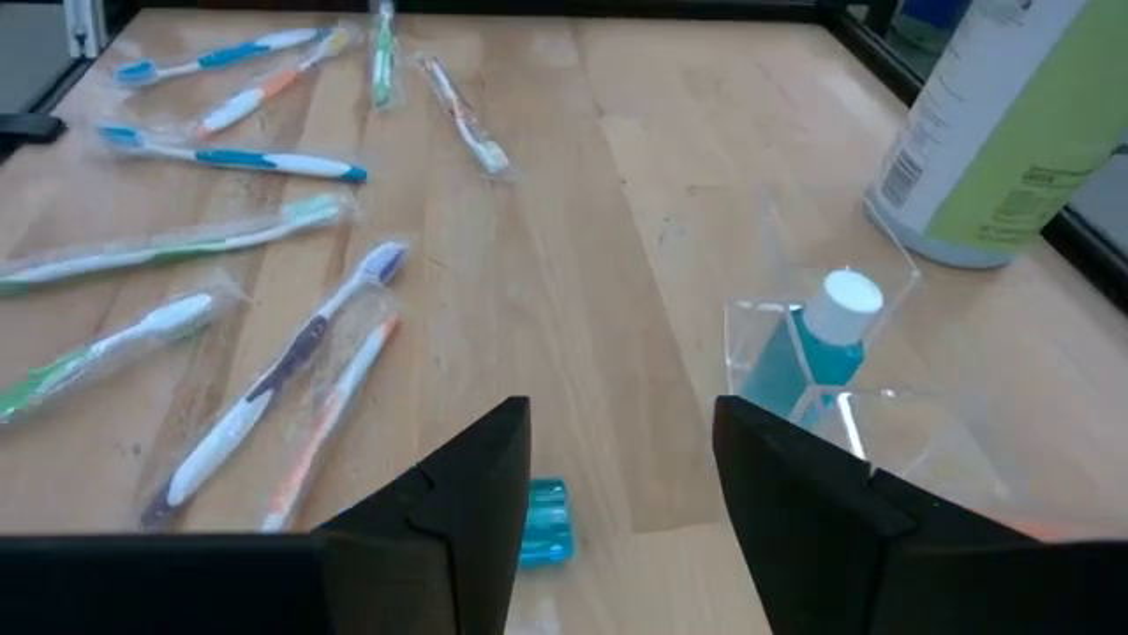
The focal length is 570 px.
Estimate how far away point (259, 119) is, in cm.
43.8
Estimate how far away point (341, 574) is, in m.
0.04
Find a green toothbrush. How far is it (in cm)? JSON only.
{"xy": [311, 212], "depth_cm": 35.4}
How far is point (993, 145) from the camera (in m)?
0.32
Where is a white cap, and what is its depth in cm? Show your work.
Position in the image: (843, 307)
Opposite edges: (821, 340), (864, 275)
Apparent span = sqrt((864 - 821)^2 + (340 - 275)^2) = 78 px
True span: about 3.1 cm
Distance = focal length * true span / apparent span = 570 * 3.1 / 78 = 22.7 cm
